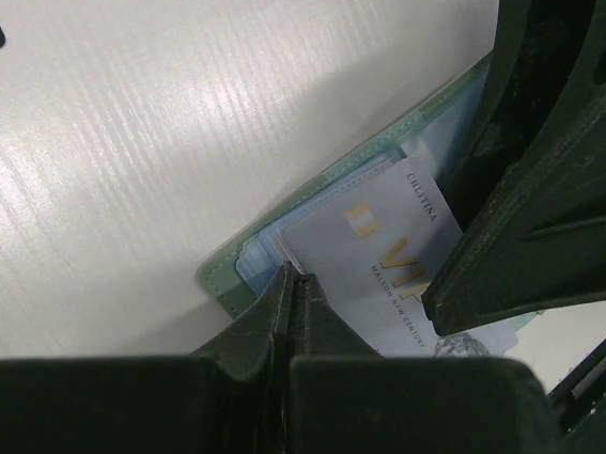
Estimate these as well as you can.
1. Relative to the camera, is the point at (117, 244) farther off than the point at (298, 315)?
Yes
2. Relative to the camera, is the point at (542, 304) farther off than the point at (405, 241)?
No
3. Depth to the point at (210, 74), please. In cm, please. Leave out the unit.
14.3
